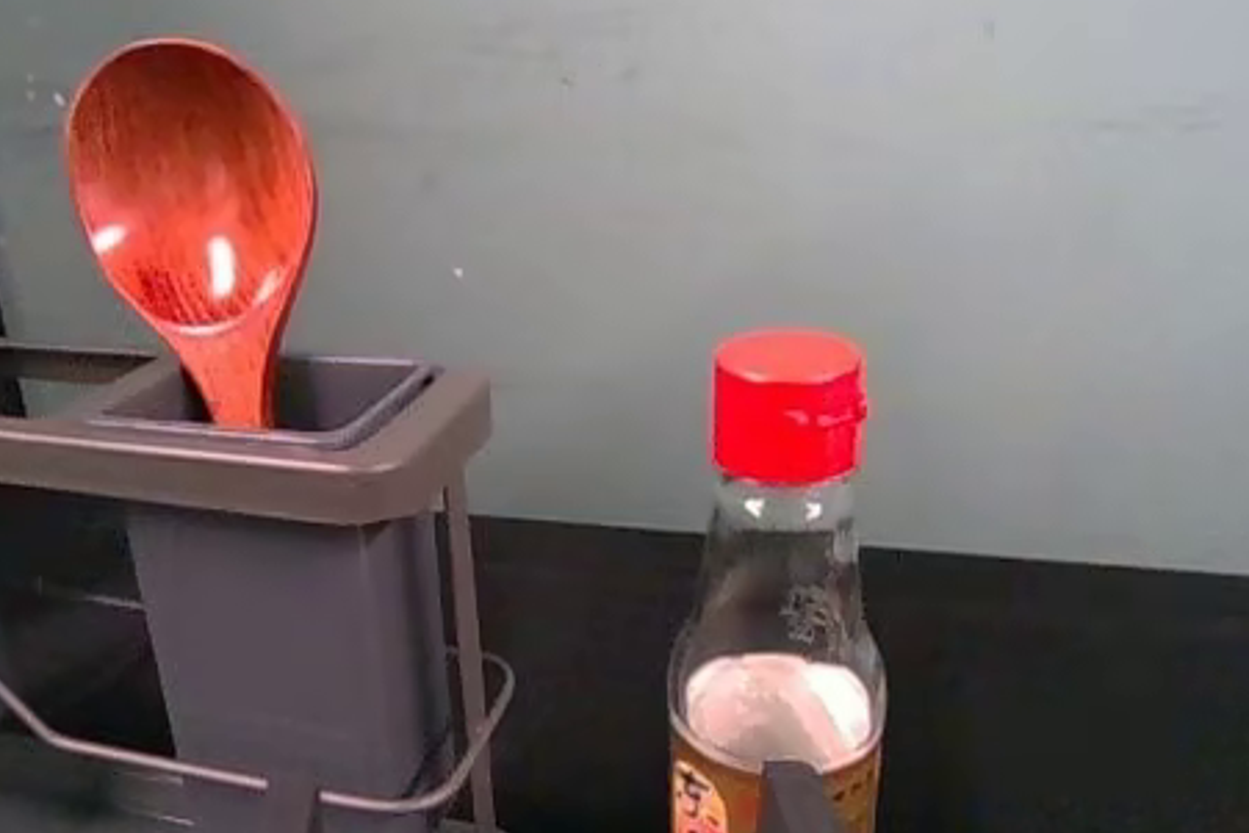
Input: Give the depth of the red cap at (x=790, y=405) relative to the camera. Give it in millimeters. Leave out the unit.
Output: 207
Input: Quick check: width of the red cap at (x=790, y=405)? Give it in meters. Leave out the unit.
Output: 0.029
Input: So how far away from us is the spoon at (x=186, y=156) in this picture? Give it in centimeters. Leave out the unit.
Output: 26.0
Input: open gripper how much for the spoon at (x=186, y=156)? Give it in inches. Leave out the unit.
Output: 2.2
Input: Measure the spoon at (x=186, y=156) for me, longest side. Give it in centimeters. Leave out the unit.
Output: 7.8
